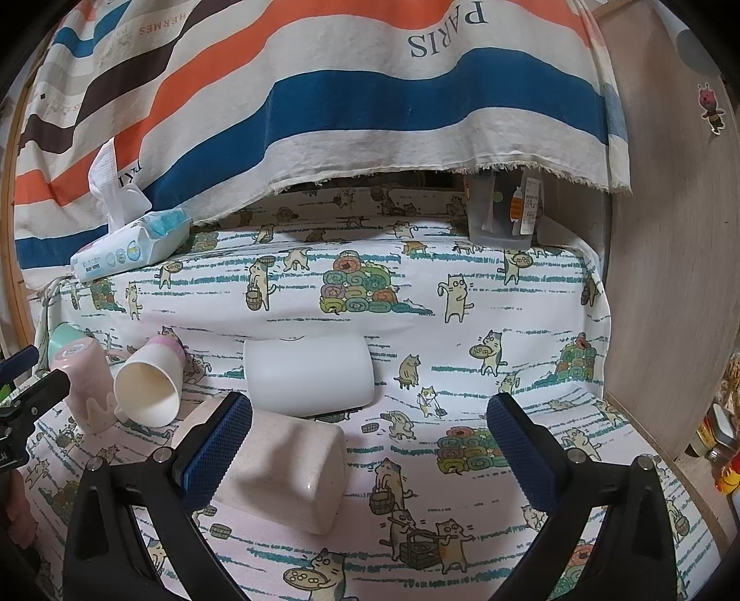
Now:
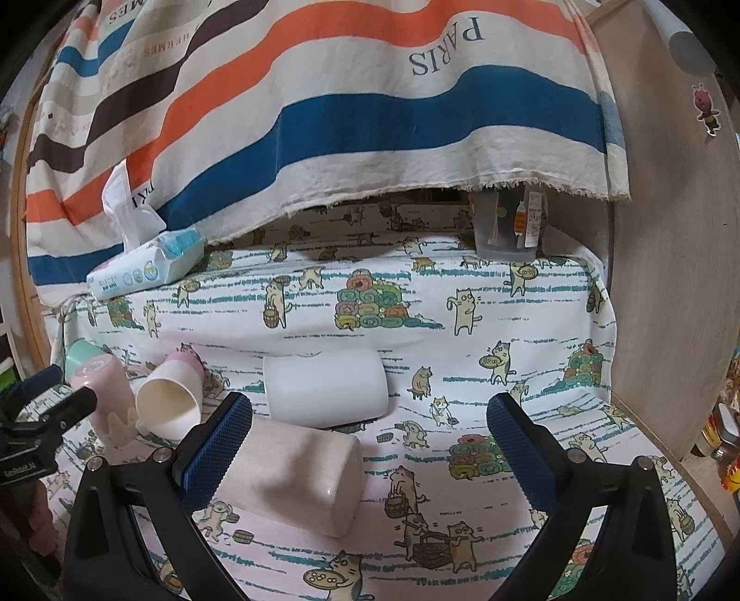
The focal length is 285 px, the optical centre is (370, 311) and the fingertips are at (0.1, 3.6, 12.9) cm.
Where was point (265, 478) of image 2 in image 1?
[244, 471]
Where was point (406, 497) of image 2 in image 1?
[392, 492]
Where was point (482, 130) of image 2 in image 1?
[481, 111]
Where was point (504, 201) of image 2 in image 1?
[501, 185]
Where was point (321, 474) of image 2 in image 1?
[303, 467]
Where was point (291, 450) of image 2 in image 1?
[272, 441]
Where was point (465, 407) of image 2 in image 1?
[453, 398]
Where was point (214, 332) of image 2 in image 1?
[195, 314]
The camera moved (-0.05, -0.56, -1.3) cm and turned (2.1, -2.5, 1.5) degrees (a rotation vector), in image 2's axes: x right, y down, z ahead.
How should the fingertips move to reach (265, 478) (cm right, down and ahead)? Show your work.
Same point in image 1: (244, 471)
Lens distortion: too large to triangulate
Estimated depth ≈ 14.4 cm
Right of the camera ≈ -6.4 cm
Down from the camera ≈ 10.2 cm
Offset = (right, down, depth) - fingertips = (-6.4, 10.2, 14.4) - (0.1, 3.6, 12.9) = (-6.5, 6.6, 1.5) cm
Between the fingers? no
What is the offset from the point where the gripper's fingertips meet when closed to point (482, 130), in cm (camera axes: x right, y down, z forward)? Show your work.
Same point in image 1: (481, 111)
Lens distortion: too large to triangulate
Estimated depth ≈ 19.8 cm
Right of the camera ≈ 9.9 cm
Down from the camera ≈ -16.0 cm
Offset = (right, down, depth) - fingertips = (9.9, -16.0, 19.8) - (0.1, 3.6, 12.9) = (9.8, -19.6, 6.9) cm
Between the fingers? no
